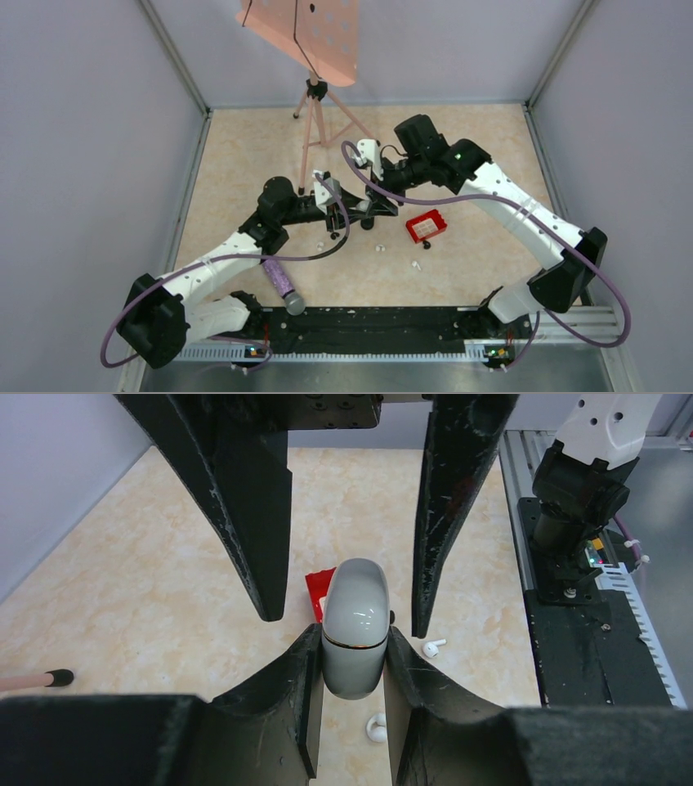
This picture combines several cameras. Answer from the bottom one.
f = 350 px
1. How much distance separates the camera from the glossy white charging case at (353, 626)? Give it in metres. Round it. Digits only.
0.11
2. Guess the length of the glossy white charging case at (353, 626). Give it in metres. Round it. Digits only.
0.05
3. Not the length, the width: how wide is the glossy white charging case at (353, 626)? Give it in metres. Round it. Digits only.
0.02
